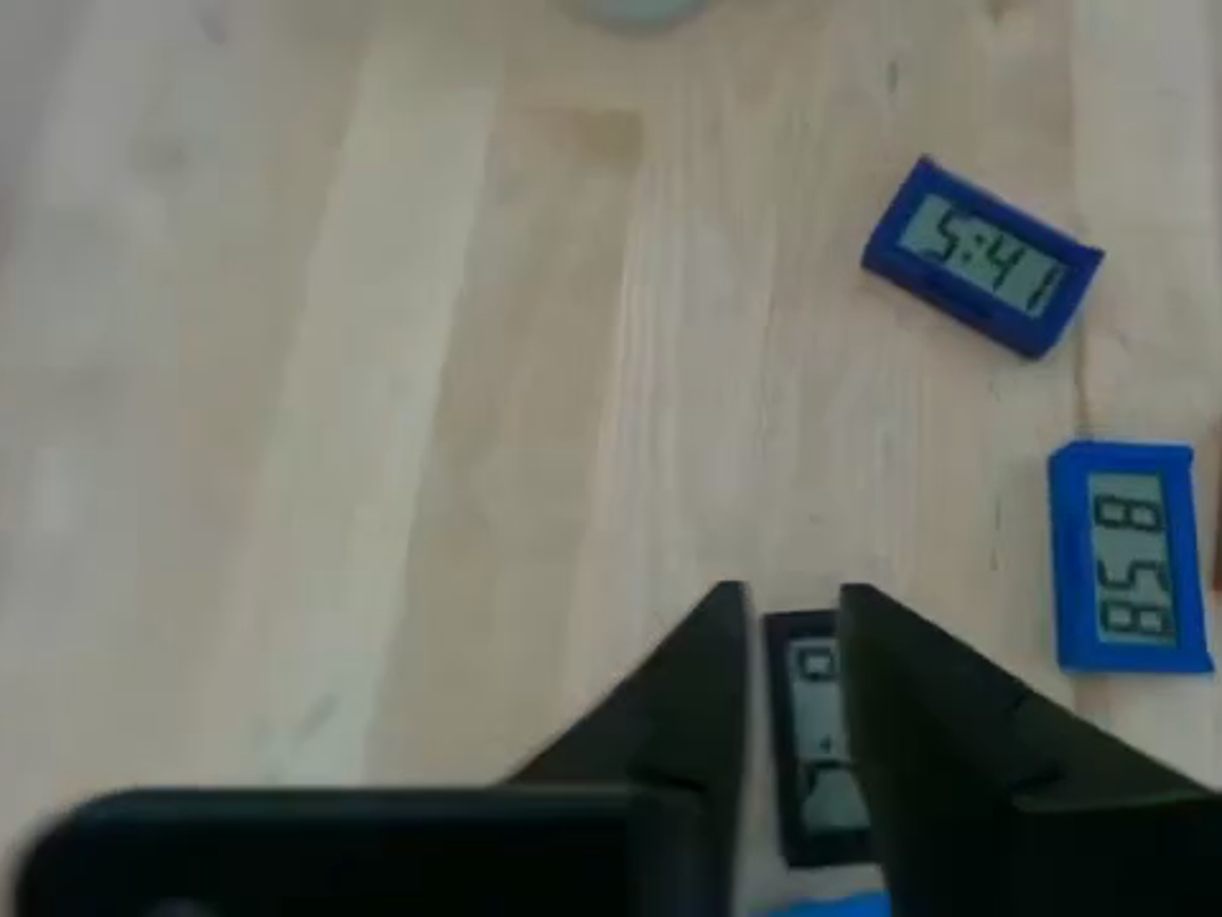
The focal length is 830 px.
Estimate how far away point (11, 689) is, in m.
0.22
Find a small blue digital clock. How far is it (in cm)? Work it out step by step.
Location: (981, 258)
Edges: (890, 211), (1074, 310)
Apparent size = √((1074 − 890)² + (310 − 211)²) = 209 px
True size ≈ 6.1 cm
Distance = focal length × true size ÷ apparent size = 830 × 6.1 ÷ 209 = 24.2 cm
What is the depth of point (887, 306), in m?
0.25
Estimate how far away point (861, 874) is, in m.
0.21
